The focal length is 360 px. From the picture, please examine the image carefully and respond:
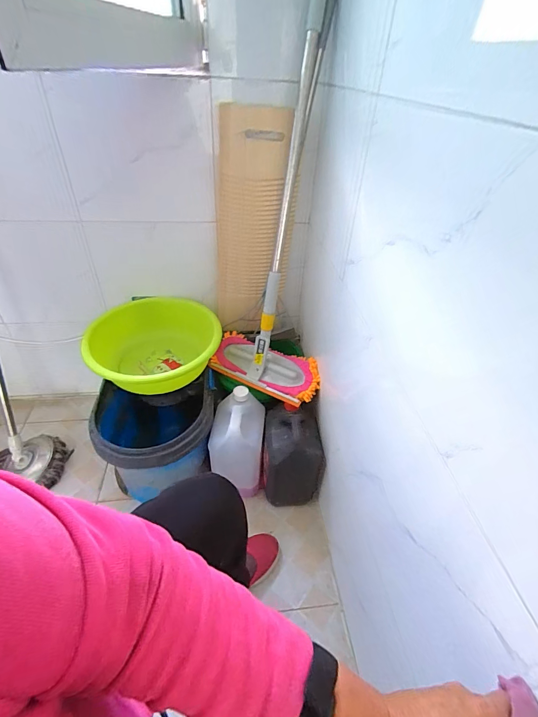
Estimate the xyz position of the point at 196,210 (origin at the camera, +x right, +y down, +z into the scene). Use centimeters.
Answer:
(-18.2, -36.9, 89.3)

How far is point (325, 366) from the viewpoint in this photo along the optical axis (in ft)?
3.234

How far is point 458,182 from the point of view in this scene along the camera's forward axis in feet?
2.498

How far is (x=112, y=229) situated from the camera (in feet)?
3.097

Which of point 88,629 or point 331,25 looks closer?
point 88,629

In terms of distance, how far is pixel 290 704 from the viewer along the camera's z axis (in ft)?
0.809

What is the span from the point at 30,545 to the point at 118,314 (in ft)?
2.923

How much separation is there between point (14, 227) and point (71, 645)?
1.048 meters

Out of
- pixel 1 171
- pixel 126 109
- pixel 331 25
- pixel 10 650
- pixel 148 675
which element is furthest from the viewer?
pixel 1 171

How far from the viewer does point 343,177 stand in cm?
82.7

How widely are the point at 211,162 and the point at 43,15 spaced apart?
401 mm

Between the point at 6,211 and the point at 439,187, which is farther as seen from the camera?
the point at 6,211

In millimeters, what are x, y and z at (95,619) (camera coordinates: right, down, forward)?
(-106, 159, 217)

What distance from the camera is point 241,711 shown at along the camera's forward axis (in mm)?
251

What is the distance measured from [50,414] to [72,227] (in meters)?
0.643

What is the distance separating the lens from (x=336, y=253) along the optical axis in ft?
3.129

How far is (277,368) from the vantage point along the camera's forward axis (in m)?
0.955

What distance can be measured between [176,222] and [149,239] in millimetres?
99

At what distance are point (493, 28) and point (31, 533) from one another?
133.9 centimetres

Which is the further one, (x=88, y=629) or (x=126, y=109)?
(x=126, y=109)

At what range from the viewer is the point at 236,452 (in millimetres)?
867

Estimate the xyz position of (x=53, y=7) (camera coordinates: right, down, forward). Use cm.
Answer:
(-25.3, -41.2, 41.9)

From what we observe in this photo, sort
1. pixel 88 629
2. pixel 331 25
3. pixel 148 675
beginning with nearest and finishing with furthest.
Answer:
pixel 88 629
pixel 148 675
pixel 331 25
